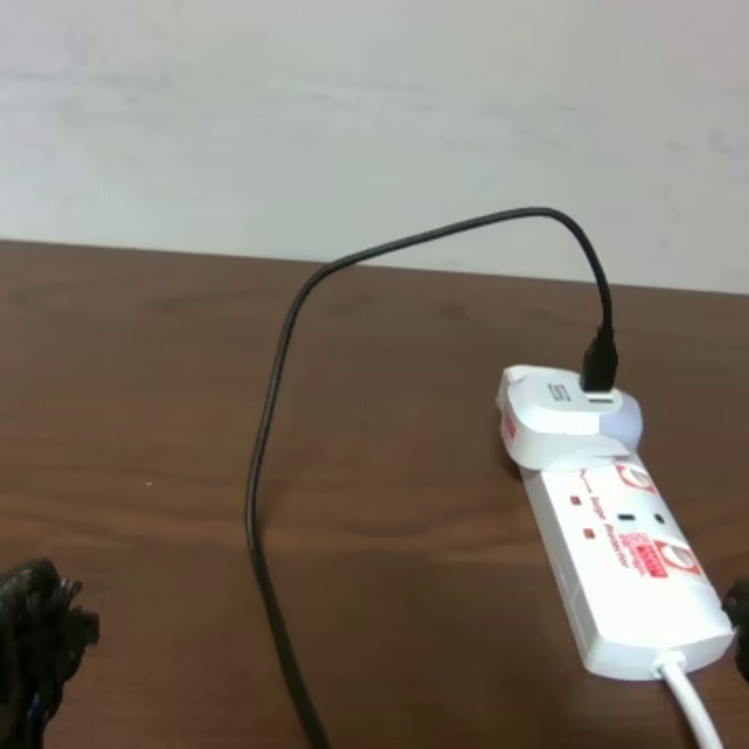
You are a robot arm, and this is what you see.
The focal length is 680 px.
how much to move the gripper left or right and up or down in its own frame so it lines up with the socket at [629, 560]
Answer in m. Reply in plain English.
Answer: In the tool frame, pointing the fingers straight at the socket at [629, 560] calls for a shift of 0.104 m to the right and 0.130 m down.
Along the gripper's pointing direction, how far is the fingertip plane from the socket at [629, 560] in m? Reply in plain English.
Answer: The forward offset of the socket at [629, 560] from the gripper's fingertips along the gripper's axis is 0.167 m.
